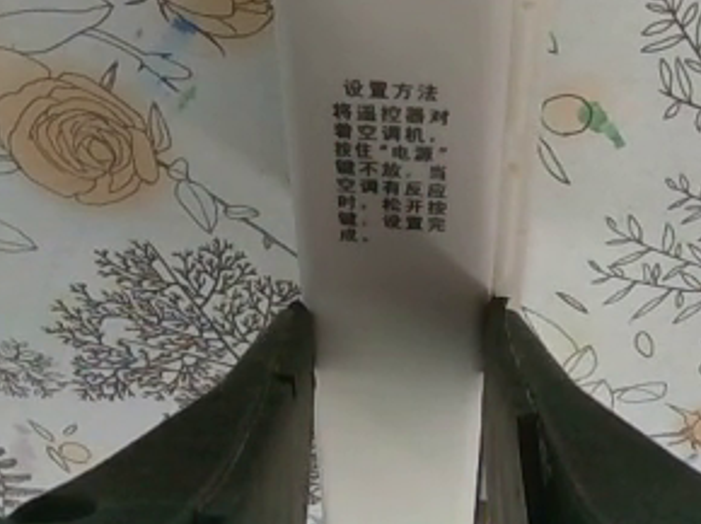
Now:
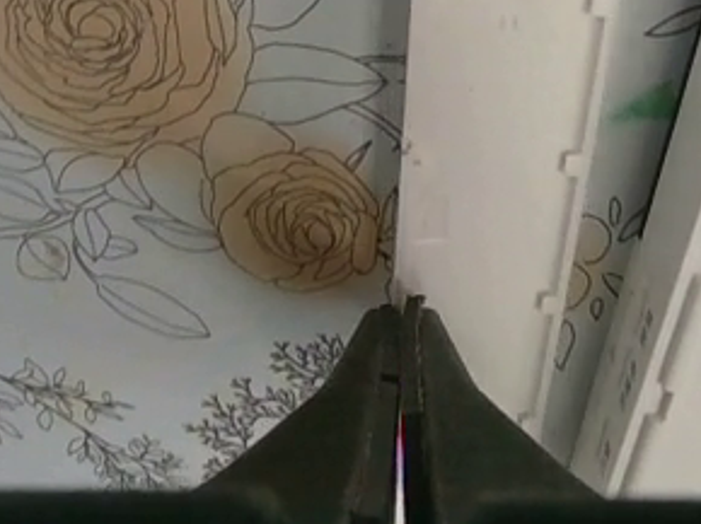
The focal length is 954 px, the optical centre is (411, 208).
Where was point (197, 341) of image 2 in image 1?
[27, 254]
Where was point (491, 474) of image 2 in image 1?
on the gripper
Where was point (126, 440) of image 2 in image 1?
out of view
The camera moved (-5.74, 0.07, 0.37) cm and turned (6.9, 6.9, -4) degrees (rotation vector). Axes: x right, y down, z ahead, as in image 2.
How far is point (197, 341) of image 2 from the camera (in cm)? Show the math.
In image 1: (27, 254)
Lens distortion: small
Corrected for the turn = (27, 254) rotated by (-6.9, -6.9, 4) degrees = (-126, 343)
Disparity in x = -126 − 197 = -323 px
Pixels from centre = -126 − 411 = -537 px
Depth = (focal length × move right − pixels from centre × move ahead) / disparity = (954 × (-5.74) − (-537) × 0.37) / (-323) = (-5475.96 − (-198.69)) / (-323) = -5277.27 / (-323) = 16.3 cm
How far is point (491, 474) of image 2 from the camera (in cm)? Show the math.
In image 1: it moves with the camera, so can't triangulate
Depth by eye ≈ 8.3 cm
